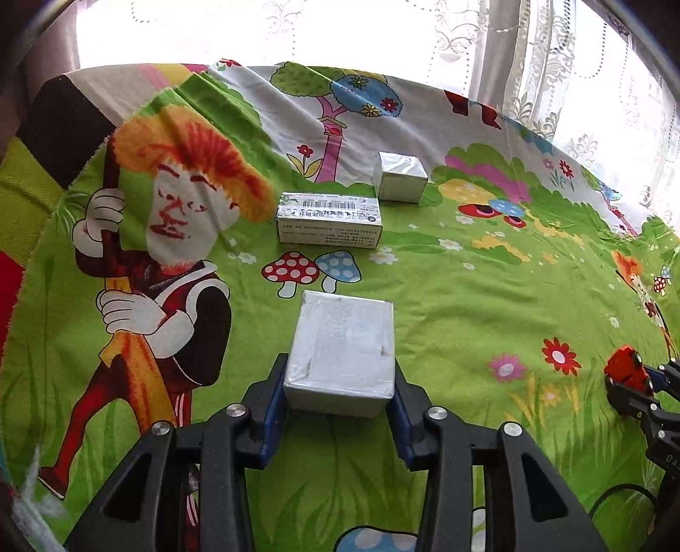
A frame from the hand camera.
From where the camera stands, is the point at <251, 271> or the point at <236, 432> closer? Answer in a sentence.
=> The point at <236, 432> is closer.
Quick one: depth of the point at <347, 316>? Tell me briefly.
=> 10.5 centimetres or so.
How far off is the point at <406, 406> from the point at <347, 316>? Tell me briefly.
=> approx 4.3 centimetres
